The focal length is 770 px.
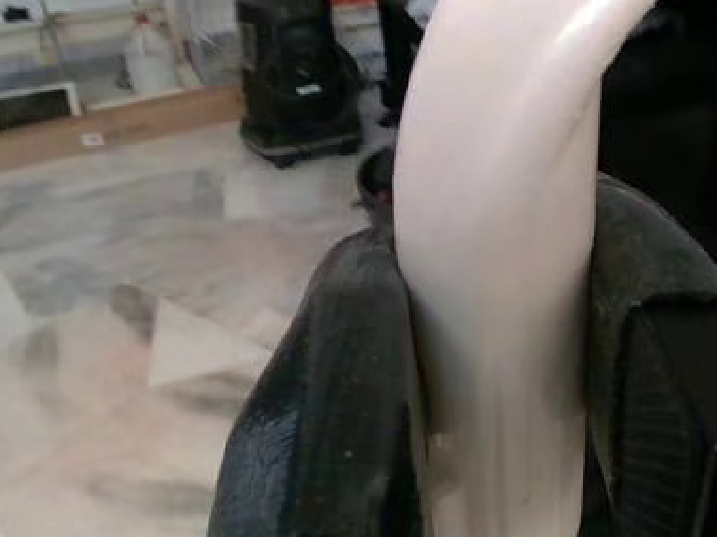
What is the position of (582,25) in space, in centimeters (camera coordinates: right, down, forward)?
(1.8, -2.0, 6.0)

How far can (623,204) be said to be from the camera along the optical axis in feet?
0.265

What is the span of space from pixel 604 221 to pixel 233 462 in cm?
4.4

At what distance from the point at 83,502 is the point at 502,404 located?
1.101 m

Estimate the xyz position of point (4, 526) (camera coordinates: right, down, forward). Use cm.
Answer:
(-46.6, 34.0, 105.1)

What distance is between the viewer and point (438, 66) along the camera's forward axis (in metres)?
0.067

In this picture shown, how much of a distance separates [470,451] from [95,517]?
1.070 meters

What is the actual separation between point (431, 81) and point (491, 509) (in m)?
0.053

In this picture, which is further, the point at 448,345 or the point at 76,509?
the point at 76,509

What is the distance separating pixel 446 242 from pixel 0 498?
1.176 metres

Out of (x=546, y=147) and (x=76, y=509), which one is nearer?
(x=546, y=147)

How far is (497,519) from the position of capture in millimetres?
95

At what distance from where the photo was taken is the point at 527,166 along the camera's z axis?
0.212ft

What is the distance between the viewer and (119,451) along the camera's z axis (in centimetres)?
113.3

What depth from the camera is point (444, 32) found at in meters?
0.067

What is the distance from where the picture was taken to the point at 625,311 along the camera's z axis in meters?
0.066

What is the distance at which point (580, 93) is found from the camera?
0.205 ft

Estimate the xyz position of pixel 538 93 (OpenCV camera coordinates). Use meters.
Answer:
(0.015, -0.015, 0.062)

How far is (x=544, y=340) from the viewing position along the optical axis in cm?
7.6

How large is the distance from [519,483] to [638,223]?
3.4 centimetres
